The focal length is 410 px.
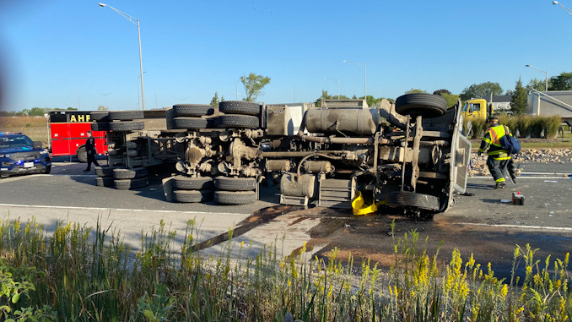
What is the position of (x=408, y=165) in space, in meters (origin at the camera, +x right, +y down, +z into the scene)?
(2.39, 0.08, 8.00)

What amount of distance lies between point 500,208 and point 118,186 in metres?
9.38

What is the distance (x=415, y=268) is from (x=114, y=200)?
8388mm

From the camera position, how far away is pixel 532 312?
9.36 feet

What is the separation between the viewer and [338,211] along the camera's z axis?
8086 mm

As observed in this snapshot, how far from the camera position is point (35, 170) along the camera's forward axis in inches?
605

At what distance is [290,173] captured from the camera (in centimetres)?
866

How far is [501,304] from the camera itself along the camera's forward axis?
2867 millimetres

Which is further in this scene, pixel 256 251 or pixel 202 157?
pixel 202 157

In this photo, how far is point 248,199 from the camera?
8781 millimetres

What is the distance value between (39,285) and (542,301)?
12.6 feet

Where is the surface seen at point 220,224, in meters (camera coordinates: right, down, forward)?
(-1.15, 1.12, 7.25)

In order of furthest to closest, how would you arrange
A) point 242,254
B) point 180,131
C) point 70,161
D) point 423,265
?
point 70,161
point 180,131
point 242,254
point 423,265

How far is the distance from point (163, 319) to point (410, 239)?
13.1 ft

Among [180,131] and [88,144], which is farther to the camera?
[88,144]

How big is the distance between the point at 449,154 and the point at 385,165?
118cm

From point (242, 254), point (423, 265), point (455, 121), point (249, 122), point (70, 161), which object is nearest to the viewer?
point (423, 265)

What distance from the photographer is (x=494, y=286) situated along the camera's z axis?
316 cm

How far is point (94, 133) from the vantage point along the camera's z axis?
905 inches

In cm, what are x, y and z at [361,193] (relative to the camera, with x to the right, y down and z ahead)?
(152, 66, 829)

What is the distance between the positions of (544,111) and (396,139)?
32023mm

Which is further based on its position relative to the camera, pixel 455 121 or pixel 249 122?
pixel 249 122

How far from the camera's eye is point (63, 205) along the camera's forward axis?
9297 mm
